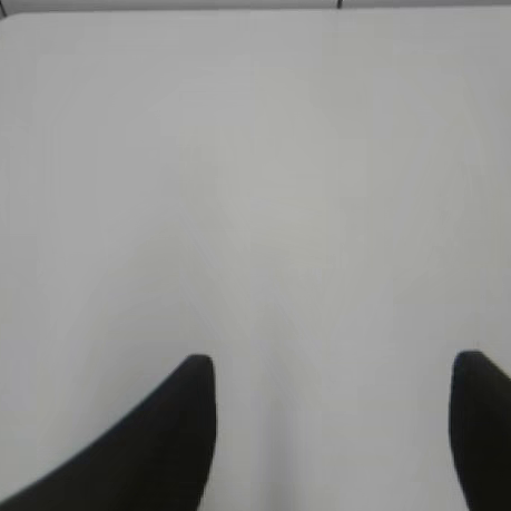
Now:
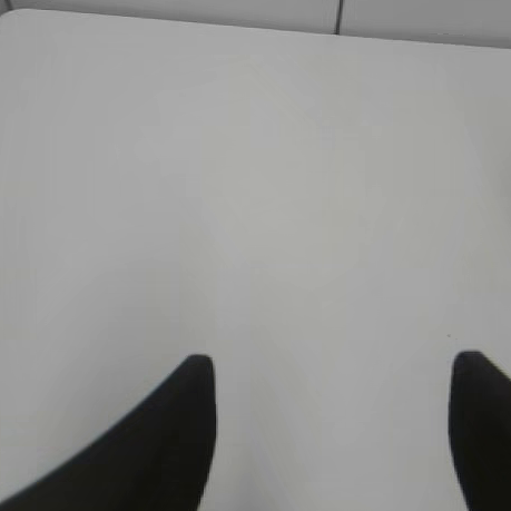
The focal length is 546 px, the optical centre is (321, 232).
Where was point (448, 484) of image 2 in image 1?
hidden
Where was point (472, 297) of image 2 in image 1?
[497, 278]
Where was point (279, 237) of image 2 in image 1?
[296, 232]
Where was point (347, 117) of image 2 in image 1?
[356, 97]
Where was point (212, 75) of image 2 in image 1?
[214, 65]
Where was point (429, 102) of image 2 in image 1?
[439, 73]
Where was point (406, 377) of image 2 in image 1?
[435, 367]
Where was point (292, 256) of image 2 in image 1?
[310, 251]
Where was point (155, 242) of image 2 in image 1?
[173, 247]
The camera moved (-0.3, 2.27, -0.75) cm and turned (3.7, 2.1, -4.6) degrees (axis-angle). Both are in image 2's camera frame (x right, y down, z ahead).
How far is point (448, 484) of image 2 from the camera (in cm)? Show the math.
Same point in image 1: hidden, so can't triangulate
Depth ≈ 34.8 cm
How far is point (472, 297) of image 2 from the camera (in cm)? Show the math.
Same point in image 1: (497, 278)
Lens distortion: small
Without the rotation = (497, 278) rotated by (-3.7, -2.1, 4.6) degrees = (471, 326)
Disparity in y = 326 - 297 = 29 px
Pixels from centre = 326 - 232 = 94 px
Depth = (focal length * move down - pixels from centre * move ahead) / disparity = (546 * 2.27 - 94 * (-0.75)) / 29 = (1239.42 - (-70.5)) / 29 = 1309.92 / 29 = 45.2 cm
